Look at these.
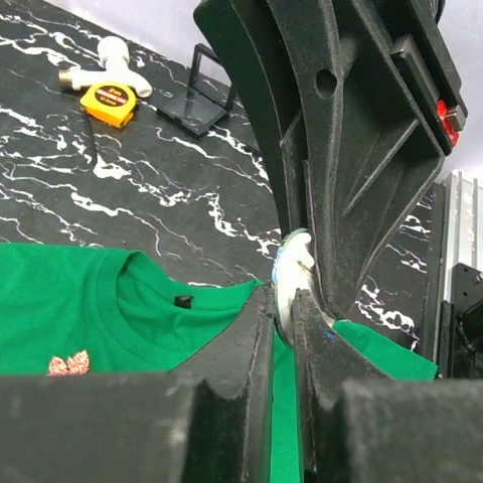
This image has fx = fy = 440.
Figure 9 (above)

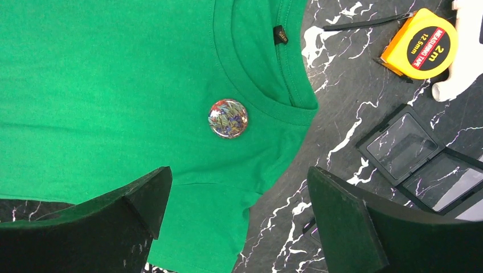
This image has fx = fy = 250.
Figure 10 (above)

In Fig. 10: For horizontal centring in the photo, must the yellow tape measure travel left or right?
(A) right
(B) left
(B) left
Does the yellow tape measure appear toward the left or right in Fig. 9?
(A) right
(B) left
(B) left
